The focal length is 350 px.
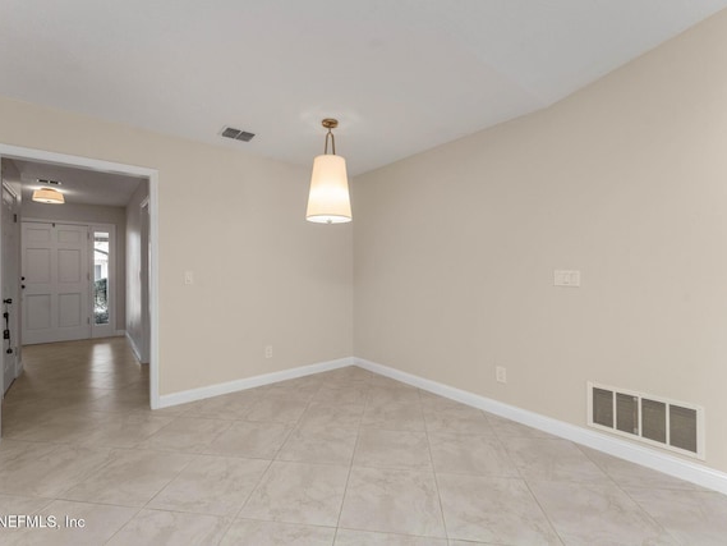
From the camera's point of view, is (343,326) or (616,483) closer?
(616,483)

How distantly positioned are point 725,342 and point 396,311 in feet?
8.47

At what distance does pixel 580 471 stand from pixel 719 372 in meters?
0.92

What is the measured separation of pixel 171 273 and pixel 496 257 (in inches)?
114

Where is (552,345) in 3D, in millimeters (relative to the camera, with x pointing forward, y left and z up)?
(2683, -1417, -547)

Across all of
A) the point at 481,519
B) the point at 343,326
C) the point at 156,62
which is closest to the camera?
the point at 481,519

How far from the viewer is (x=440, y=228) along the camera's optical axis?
138 inches

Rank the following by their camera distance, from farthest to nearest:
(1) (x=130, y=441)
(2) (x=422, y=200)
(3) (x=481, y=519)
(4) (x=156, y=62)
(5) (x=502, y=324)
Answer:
(2) (x=422, y=200)
(5) (x=502, y=324)
(1) (x=130, y=441)
(4) (x=156, y=62)
(3) (x=481, y=519)

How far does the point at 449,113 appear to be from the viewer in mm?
2798

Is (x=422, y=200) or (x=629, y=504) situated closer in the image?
(x=629, y=504)

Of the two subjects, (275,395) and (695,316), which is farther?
(275,395)

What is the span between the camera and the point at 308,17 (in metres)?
1.75

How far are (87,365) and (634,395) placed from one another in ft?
19.4

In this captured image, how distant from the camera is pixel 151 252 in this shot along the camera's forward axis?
10.2 feet

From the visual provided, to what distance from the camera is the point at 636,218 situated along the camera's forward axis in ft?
7.36

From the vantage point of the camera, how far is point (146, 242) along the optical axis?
4.62 metres

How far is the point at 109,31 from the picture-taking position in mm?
1800

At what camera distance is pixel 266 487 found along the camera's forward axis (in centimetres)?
196

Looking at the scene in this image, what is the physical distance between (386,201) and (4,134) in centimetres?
330

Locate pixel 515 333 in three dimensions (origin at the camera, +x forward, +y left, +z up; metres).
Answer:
(2.91, -1.24, -0.49)

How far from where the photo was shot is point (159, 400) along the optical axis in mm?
3089

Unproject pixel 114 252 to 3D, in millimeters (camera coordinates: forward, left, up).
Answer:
(6762, 4909, 403)

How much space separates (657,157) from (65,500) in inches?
151
